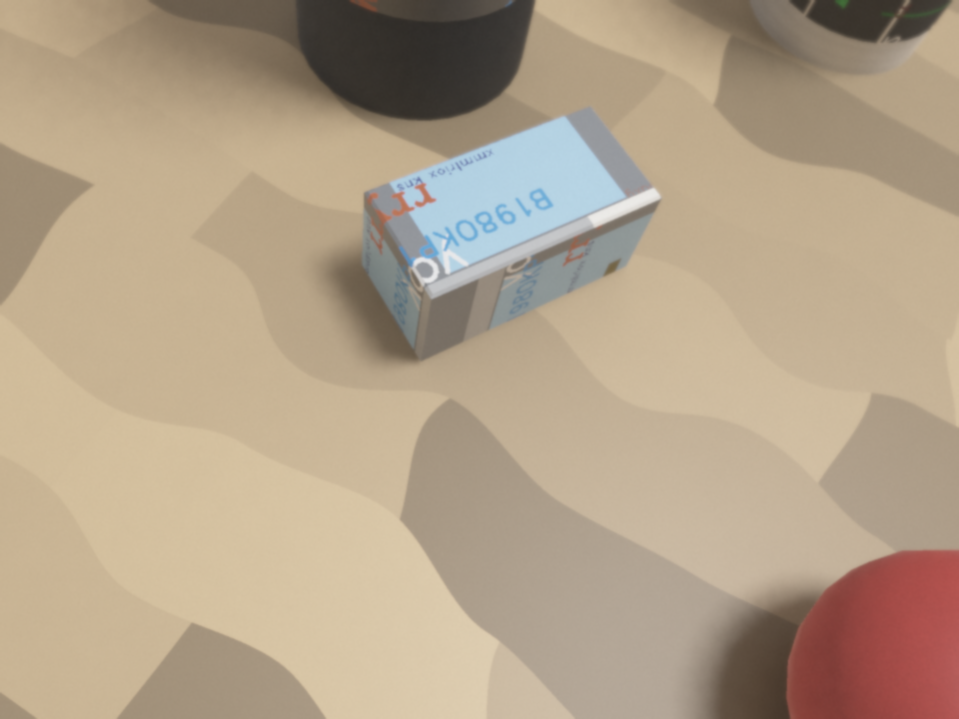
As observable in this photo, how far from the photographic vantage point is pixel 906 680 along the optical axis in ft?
0.532

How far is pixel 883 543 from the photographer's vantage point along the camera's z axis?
23.1 centimetres

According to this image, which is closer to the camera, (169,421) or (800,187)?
(169,421)

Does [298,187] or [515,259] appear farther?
[298,187]

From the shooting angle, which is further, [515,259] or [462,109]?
[462,109]

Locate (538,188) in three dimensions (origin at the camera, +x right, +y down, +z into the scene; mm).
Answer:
(15, -44, 224)

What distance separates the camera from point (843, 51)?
30.2 cm

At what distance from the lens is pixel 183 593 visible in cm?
20.2

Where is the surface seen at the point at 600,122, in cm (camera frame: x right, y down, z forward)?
(3.3, -6.5, 23.7)

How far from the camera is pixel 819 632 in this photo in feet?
0.597

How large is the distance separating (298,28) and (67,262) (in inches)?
4.14

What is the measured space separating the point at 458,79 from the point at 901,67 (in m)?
0.172

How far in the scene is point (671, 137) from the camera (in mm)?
286

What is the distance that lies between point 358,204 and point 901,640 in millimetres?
179

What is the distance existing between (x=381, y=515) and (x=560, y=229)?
85 millimetres

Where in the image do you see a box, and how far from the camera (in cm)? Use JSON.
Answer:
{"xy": [503, 229], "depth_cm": 21.7}

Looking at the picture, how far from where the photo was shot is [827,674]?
6.88 inches

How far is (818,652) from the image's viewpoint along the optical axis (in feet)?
0.588
